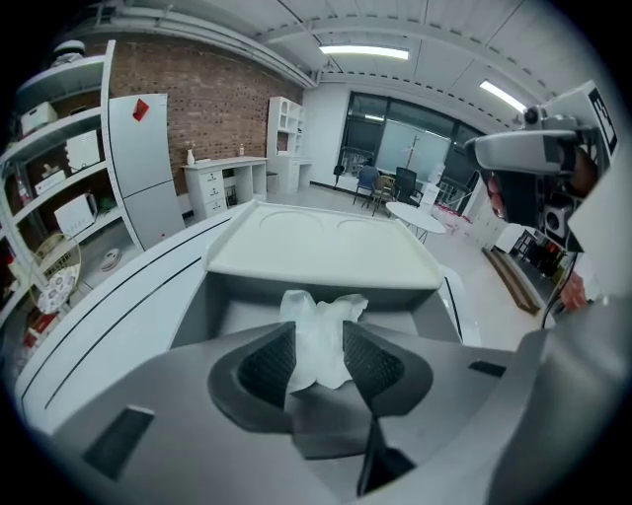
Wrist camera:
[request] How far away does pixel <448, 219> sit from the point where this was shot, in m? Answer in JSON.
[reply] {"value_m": 2.58}
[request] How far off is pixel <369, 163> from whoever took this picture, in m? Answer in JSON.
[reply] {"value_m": 3.45}
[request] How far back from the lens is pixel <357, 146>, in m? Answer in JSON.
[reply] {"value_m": 3.33}
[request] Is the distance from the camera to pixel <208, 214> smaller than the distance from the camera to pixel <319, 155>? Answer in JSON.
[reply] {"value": true}
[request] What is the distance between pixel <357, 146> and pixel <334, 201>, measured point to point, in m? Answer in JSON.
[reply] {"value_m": 1.79}
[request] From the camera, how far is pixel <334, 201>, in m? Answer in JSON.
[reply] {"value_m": 3.11}
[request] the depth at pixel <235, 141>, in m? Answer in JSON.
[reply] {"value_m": 2.00}
